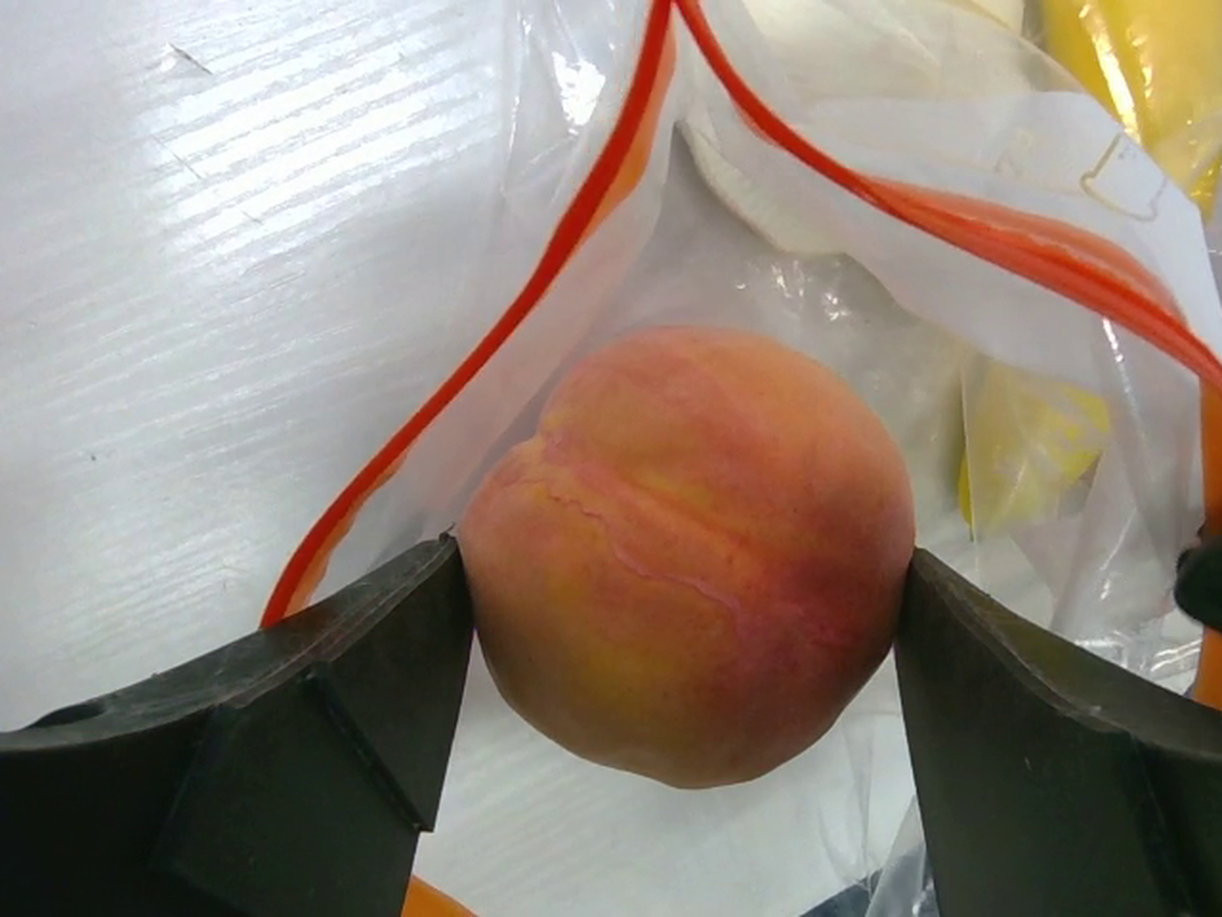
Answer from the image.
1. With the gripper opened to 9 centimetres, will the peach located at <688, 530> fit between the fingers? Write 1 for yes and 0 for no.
1
